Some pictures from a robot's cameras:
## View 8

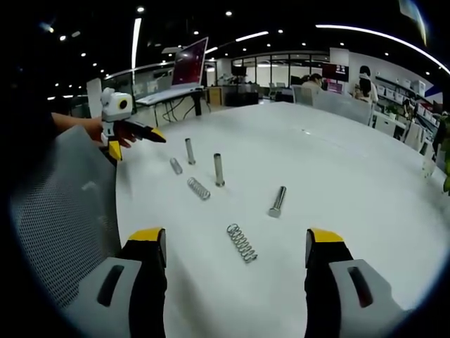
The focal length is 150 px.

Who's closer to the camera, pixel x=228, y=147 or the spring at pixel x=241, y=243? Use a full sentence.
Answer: When pixel x=228, y=147 and the spring at pixel x=241, y=243 are compared by distance to the camera, the closer is the spring at pixel x=241, y=243.
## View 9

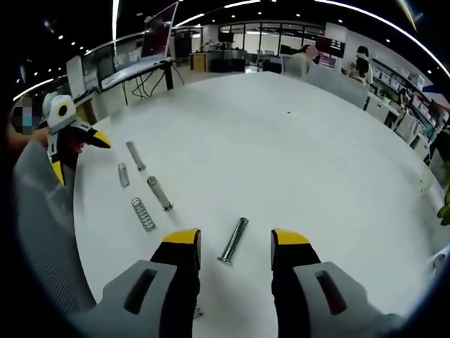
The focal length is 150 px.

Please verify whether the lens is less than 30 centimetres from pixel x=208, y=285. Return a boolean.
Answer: True
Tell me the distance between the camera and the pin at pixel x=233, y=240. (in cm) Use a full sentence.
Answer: Along the camera's viewing axis, the pin at pixel x=233, y=240 is 15.1 centimetres out.
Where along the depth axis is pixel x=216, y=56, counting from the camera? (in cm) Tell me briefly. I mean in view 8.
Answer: The depth of pixel x=216, y=56 is 484.9 centimetres.
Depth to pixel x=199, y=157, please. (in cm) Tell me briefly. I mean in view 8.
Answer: The z-distance from the camera to pixel x=199, y=157 is 35.4 centimetres.
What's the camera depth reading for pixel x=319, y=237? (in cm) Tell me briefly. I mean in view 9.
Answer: Pixel x=319, y=237 appears at a camera distance of 15.3 centimetres.
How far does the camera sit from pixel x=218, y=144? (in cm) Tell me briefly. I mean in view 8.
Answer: Along the camera's viewing axis, pixel x=218, y=144 is 41.1 centimetres out.
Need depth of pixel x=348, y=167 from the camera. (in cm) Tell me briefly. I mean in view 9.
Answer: The camera is separated from pixel x=348, y=167 by 24.4 centimetres.
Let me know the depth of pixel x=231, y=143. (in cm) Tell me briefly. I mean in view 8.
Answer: Looking through the camera, pixel x=231, y=143 is about 41.7 centimetres away.
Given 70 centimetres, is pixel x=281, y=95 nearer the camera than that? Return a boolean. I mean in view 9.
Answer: True
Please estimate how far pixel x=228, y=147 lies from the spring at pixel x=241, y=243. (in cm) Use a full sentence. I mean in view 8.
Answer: The estimated distance from the spring at pixel x=241, y=243 to pixel x=228, y=147 is 27.6 centimetres.
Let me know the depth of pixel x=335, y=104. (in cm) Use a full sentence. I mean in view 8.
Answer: As far as I can tell, pixel x=335, y=104 is 85.4 centimetres from the camera.
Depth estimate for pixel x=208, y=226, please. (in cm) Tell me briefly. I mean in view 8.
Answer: The camera is separated from pixel x=208, y=226 by 18.8 centimetres.
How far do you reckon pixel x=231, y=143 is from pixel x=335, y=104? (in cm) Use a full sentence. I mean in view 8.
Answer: In the real scene, pixel x=231, y=143 and pixel x=335, y=104 are separated by 99.4 centimetres, point to point.
